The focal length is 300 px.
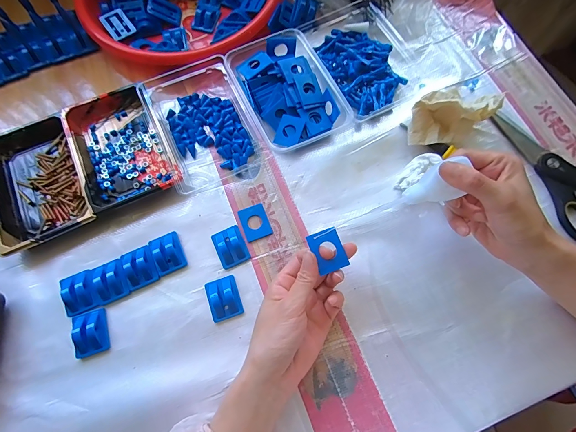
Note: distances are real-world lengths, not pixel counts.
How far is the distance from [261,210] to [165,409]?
23.2 centimetres

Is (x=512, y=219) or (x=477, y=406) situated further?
(x=477, y=406)

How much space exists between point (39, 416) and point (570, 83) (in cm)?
205.7

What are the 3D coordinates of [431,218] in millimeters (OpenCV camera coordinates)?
(172, 3, 363)

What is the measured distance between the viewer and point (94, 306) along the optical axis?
13.06 inches

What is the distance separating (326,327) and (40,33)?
1.882 feet

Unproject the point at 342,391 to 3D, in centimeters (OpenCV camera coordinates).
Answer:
(5.5, 17.8, 30.6)

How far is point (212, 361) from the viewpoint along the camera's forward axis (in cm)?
31.7

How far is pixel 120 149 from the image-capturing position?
39.2 cm

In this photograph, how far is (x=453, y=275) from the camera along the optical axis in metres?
0.35

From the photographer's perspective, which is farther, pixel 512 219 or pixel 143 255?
pixel 143 255

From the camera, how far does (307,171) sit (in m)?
0.39

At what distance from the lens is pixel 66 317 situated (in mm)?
328

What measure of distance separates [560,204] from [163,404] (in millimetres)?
499

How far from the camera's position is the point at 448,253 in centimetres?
35.3

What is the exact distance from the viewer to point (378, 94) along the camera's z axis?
1.337 ft

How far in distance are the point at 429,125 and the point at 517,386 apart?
0.983 feet

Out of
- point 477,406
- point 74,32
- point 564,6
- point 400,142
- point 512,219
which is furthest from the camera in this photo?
point 564,6

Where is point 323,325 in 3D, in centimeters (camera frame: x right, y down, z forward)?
(3.6, 11.1, 30.7)

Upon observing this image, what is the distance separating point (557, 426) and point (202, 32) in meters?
1.62

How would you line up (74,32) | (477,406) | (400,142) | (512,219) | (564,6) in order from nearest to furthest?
(512,219) < (477,406) < (400,142) < (74,32) < (564,6)

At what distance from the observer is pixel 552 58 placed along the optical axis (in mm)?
1290

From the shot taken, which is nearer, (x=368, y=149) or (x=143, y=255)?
(x=143, y=255)
